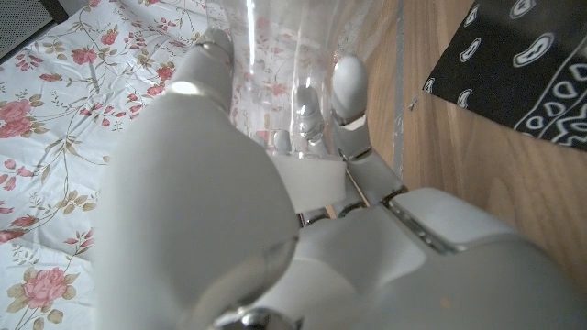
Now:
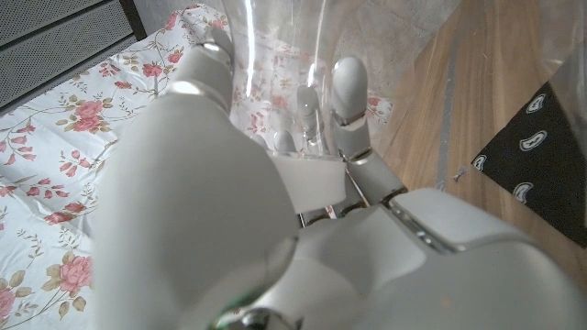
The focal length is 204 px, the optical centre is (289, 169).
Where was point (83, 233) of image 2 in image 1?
[41, 246]
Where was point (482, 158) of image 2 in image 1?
[431, 81]
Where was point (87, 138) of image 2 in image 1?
[21, 144]
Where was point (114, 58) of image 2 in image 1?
[31, 47]
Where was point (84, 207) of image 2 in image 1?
[37, 219]
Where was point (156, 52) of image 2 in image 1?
[85, 35]
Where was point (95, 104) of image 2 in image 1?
[21, 103]
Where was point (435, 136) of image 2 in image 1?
[391, 75]
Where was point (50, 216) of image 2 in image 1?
out of view
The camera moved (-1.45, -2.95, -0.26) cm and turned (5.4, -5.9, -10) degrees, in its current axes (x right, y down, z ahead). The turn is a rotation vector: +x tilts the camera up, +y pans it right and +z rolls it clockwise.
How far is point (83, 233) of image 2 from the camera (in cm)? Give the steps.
In image 1: (41, 246)
Lens distortion: small, but non-square pixels can throw off triangulation
Estimated depth ≈ 40.7 cm
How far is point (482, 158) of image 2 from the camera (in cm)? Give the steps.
In image 1: (431, 81)
Lens distortion: small, but non-square pixels can throw off triangulation
Estimated depth ≈ 23.1 cm
